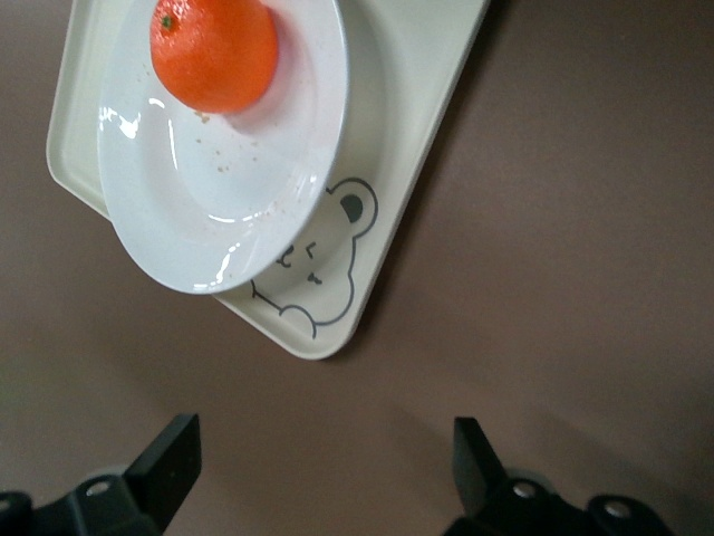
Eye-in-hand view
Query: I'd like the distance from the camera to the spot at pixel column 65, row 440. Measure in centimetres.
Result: 42.3cm.
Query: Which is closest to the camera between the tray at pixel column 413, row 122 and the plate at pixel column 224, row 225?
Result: The tray.
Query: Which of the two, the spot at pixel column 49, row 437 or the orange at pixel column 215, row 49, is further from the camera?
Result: The spot at pixel column 49, row 437 is further away.
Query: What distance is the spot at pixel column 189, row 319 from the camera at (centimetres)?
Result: Around 33.2cm.
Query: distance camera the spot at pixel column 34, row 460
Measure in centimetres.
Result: 45.6cm from the camera.
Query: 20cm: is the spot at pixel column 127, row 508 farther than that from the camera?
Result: no
